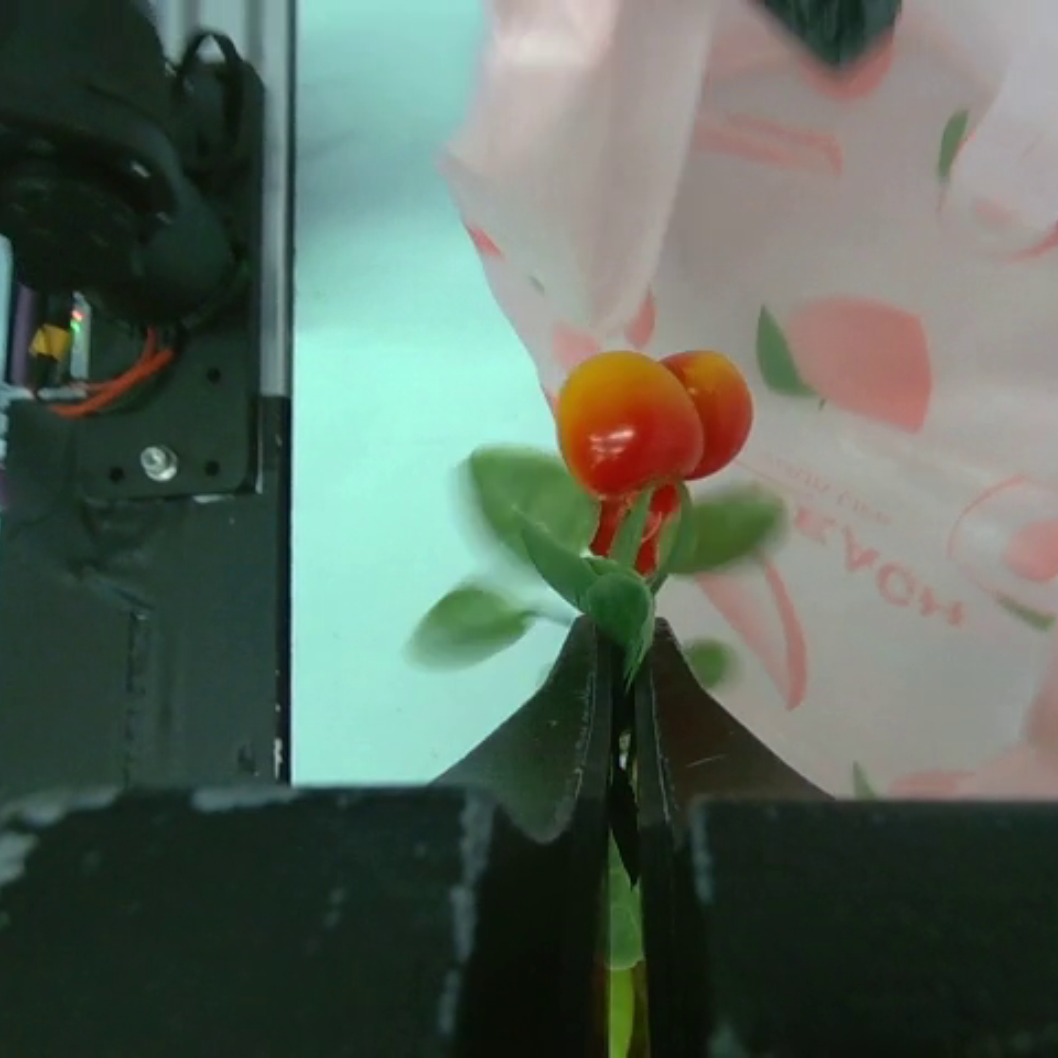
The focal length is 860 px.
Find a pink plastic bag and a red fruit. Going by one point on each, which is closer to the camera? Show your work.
Pink plastic bag: at (1008, 263), depth ≈ 35.5 cm
Red fruit: at (715, 384), depth ≈ 15.8 cm
Compare the depths: 15.8 < 35.5
Closer to the camera: red fruit
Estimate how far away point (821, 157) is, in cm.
37.0
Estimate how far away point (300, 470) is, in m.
0.366
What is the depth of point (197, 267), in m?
0.341
